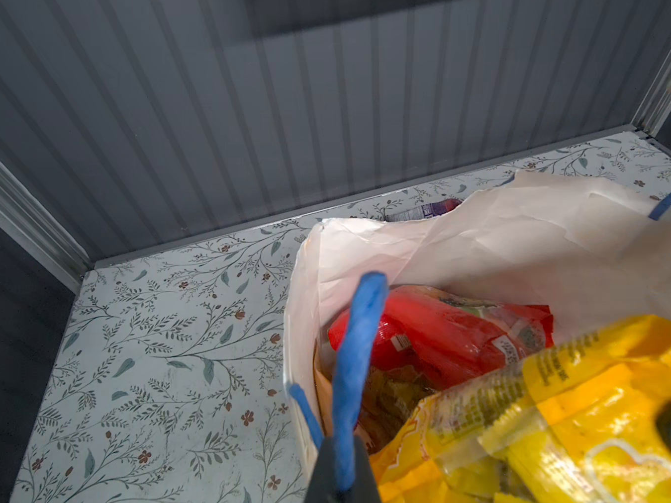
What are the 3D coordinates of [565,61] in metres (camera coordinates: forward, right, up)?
(0.607, 0.414, 0.318)

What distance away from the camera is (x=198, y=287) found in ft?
1.846

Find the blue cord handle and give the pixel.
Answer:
(358,358)

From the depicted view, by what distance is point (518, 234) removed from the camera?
0.844ft

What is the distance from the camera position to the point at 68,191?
0.568m

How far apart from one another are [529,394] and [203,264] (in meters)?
0.561

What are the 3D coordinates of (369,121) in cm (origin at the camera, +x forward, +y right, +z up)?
(60.3, 6.1, 21.5)

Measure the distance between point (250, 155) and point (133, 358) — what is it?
35.5cm

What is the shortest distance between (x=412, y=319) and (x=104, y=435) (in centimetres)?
43.3

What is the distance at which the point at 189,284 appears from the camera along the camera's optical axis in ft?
1.867

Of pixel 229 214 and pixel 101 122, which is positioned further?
pixel 229 214

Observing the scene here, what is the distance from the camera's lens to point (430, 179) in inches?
26.56

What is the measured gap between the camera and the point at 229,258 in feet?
1.960

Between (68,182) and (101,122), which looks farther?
(68,182)

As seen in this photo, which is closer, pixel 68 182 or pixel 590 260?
pixel 590 260

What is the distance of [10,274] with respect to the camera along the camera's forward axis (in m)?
0.523

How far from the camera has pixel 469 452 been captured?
13.8cm

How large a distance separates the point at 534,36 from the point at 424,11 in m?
0.209
